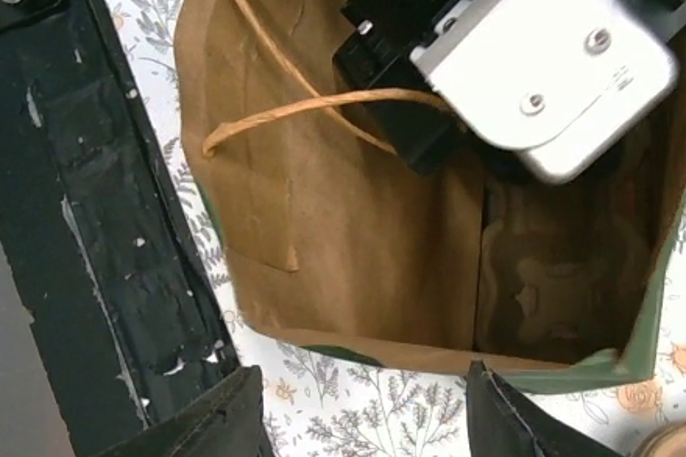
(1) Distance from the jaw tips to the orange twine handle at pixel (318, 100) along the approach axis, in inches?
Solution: 4.2 in
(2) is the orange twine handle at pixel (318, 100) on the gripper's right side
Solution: no
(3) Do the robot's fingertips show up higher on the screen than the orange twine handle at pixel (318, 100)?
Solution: no
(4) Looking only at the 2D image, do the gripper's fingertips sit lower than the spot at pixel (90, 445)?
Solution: no
